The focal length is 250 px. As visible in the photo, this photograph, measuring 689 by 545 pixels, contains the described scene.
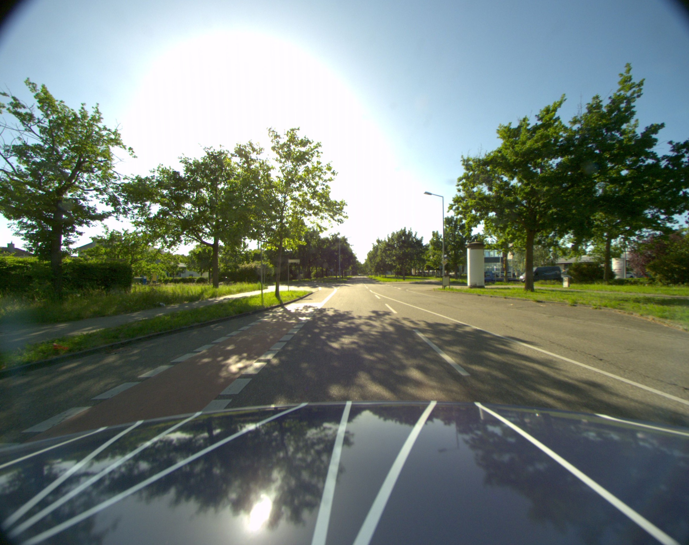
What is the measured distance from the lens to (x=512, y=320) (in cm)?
887

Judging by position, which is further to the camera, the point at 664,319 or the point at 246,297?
the point at 246,297

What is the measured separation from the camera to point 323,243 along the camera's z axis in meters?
59.6

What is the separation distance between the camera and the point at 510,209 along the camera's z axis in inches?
483

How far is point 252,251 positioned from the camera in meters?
52.9

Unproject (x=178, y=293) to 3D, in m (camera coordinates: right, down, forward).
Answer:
(-11.69, 1.47, 17.85)

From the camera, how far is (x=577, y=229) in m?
11.4

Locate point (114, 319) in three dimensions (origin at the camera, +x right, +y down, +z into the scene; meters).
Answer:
(-8.89, 1.81, 9.86)

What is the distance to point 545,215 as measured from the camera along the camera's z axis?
540 inches

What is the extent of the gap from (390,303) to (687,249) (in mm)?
40653

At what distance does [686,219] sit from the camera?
11736mm

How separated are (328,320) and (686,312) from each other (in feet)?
41.0

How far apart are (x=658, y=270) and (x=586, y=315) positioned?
1345cm

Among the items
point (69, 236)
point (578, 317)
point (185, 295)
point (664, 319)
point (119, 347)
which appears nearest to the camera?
point (119, 347)

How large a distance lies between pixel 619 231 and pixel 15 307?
3359 cm

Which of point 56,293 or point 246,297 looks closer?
point 56,293

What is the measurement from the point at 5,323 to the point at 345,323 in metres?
11.5

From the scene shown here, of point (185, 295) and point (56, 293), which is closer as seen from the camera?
point (56, 293)

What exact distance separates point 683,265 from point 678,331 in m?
14.4

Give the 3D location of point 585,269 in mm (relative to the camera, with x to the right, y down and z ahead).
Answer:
(21113, -277, 21454)

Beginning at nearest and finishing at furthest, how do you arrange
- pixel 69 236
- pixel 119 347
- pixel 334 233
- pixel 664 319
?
pixel 119 347 → pixel 664 319 → pixel 69 236 → pixel 334 233

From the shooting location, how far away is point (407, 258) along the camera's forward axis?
1870 inches

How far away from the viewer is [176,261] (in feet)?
172
